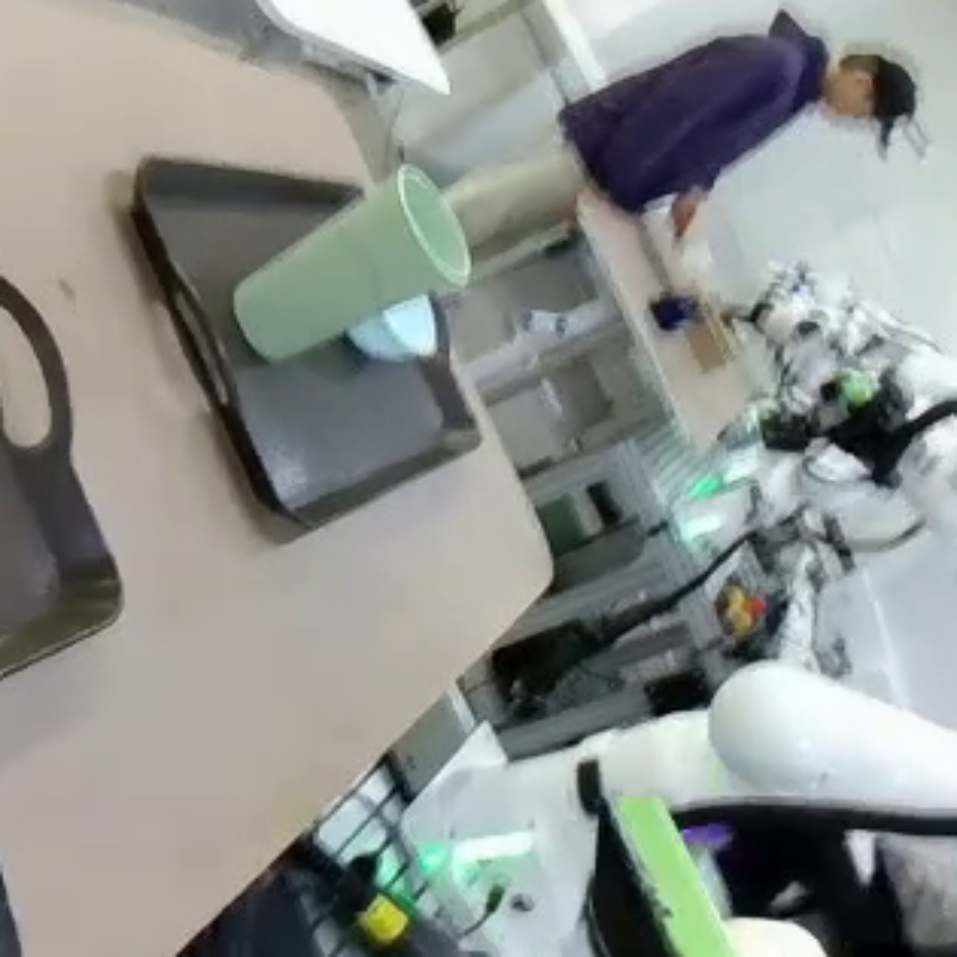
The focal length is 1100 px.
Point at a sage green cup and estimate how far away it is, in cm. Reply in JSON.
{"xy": [393, 244], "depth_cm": 72.2}
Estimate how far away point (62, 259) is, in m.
0.66
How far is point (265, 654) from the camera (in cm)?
67.7
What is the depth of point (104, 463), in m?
0.62
